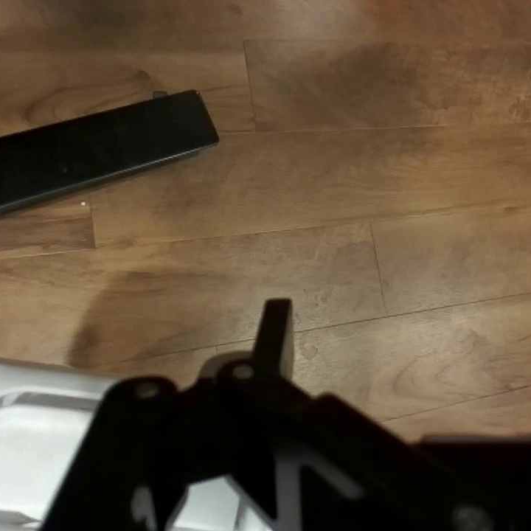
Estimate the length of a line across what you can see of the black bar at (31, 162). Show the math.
Actual size: about 8.4 cm
Edge pixels: (22, 132), (43, 200)
Size in the image = sqrt((43 - 22)^2 + (200 - 132)^2) = 71 px
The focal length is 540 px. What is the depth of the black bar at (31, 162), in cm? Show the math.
Distance from the camera = focal length * actual size / size in the image = 540 * 8.4 / 71 = 63.9 cm
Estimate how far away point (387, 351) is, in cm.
81.9
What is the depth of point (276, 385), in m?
0.110
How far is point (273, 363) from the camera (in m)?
0.124
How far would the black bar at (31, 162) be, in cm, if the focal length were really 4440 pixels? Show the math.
Distance from the camera = focal length * actual size / size in the image = 4440 * 8.4 / 71 = 525.3 cm
